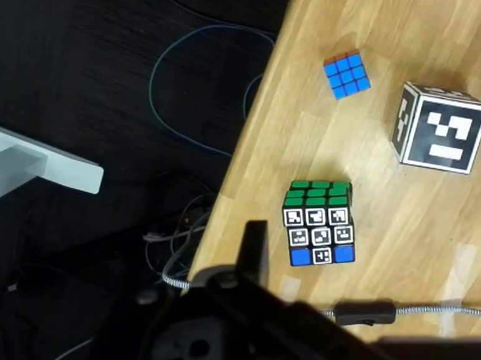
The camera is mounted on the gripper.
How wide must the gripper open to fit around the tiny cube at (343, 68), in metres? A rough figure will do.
The tiny cube at (343, 68) has a width of 0.03 metres.
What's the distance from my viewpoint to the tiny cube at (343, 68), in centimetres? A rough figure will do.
Looking through the camera, the tiny cube at (343, 68) is about 35 centimetres away.
